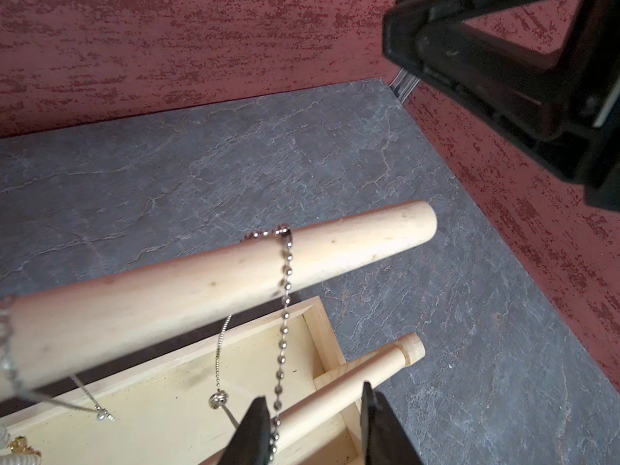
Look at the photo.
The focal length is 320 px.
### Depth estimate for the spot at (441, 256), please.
Maybe 492 mm.

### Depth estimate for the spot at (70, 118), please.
Maybe 356 mm.

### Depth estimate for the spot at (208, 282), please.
Maybe 84 mm.

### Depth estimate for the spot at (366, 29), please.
Maybe 501 mm.

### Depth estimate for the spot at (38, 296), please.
Maybe 68 mm.

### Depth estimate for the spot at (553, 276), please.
Maybe 594 mm.

